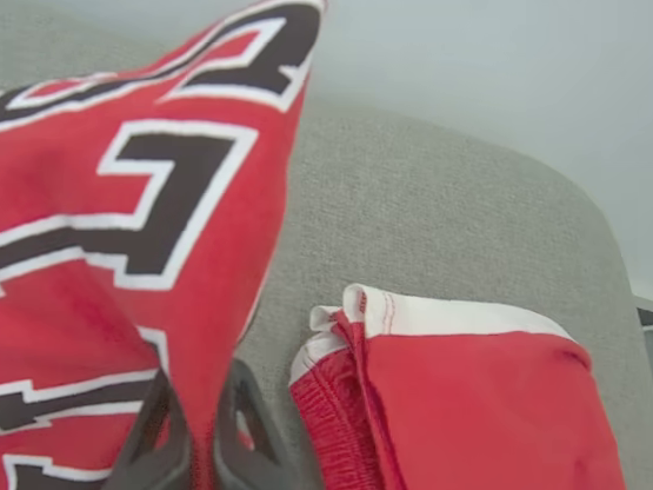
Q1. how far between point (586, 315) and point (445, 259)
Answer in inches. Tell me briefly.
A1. The direct distance between point (586, 315) and point (445, 259) works out to 4.1 in.

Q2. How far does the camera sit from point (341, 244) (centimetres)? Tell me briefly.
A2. Seen from the camera, point (341, 244) lies at a depth of 32.0 cm.

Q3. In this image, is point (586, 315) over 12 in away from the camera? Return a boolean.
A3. true

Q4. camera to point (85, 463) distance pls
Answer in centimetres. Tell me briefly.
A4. Point (85, 463) is at a depth of 10.0 cm.

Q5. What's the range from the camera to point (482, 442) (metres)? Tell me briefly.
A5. From where the picture was taken, point (482, 442) is about 0.231 m away.

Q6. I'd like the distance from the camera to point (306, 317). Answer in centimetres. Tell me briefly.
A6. Seen from the camera, point (306, 317) lies at a depth of 28.5 cm.

